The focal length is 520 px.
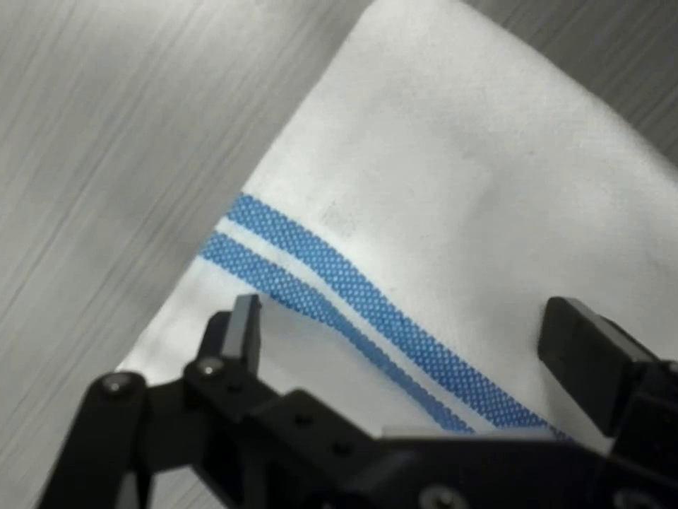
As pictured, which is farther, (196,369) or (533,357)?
(533,357)

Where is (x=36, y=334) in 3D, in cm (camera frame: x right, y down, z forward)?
(-11.8, 3.1, 19.5)

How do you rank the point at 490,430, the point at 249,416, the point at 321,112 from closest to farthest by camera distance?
the point at 249,416 < the point at 321,112 < the point at 490,430

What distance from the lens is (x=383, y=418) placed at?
0.18 metres

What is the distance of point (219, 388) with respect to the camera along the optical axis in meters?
0.10

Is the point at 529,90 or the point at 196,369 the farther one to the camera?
the point at 529,90

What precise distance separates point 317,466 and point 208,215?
114mm

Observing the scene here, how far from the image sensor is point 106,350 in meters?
0.20

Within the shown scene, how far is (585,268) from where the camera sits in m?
0.16

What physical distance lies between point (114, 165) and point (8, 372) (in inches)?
3.98

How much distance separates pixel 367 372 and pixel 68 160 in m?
0.13

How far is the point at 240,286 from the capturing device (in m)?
0.17

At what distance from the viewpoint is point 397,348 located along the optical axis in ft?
0.57

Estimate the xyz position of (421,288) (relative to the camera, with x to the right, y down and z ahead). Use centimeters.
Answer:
(2.6, 1.1, 16.7)

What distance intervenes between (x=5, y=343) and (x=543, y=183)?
204 mm

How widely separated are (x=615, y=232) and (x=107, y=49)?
6.51 inches

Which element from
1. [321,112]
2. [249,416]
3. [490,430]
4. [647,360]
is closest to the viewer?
[249,416]

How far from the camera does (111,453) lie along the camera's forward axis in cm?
8.4

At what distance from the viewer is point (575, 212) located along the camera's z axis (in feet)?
0.52

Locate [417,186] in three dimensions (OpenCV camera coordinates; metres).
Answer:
(0.023, -0.021, 0.158)

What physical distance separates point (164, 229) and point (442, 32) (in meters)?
0.11

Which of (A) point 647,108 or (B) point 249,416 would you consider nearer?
(B) point 249,416

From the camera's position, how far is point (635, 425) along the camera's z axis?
0.10m
